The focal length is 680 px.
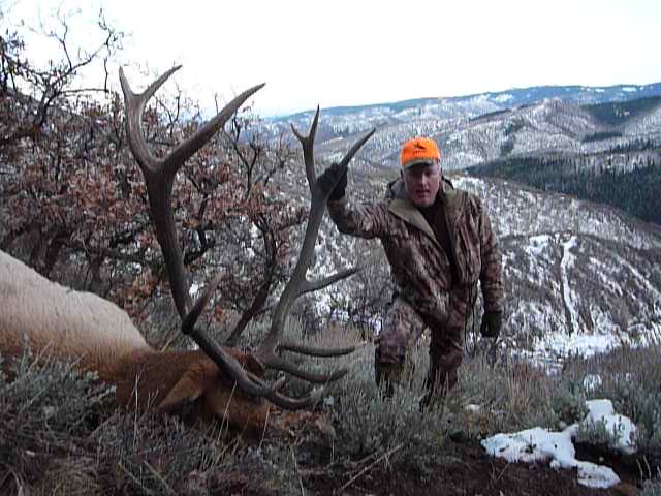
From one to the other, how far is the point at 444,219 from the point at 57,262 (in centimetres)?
481

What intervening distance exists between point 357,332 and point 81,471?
714 centimetres

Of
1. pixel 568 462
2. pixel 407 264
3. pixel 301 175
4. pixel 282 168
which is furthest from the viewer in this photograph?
pixel 301 175

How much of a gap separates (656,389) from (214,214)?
437 centimetres

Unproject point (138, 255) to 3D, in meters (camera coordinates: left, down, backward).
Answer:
(1.93, 0.08, -6.89)

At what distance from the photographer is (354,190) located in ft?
221

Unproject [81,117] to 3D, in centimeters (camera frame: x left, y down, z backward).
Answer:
(298, -156, -819)

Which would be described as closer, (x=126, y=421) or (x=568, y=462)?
(x=126, y=421)

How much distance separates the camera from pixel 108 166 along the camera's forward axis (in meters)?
6.93

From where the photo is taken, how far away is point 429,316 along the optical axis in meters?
4.52

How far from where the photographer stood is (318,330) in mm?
9367

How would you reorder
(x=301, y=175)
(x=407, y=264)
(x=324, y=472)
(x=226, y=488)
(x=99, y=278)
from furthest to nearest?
1. (x=301, y=175)
2. (x=99, y=278)
3. (x=407, y=264)
4. (x=324, y=472)
5. (x=226, y=488)

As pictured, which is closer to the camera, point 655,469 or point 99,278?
point 655,469

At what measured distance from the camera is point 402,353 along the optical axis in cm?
431

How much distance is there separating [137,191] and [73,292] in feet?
8.89

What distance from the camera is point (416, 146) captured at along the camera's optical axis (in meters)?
4.48

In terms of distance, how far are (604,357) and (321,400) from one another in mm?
8763

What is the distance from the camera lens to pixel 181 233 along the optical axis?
23.3 feet

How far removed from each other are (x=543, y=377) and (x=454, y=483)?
11.2ft

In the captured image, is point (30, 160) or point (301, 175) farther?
point (301, 175)

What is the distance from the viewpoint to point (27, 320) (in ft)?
11.0

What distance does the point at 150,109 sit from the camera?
8328mm

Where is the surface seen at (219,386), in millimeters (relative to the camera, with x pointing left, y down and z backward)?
(482, 604, -2975)
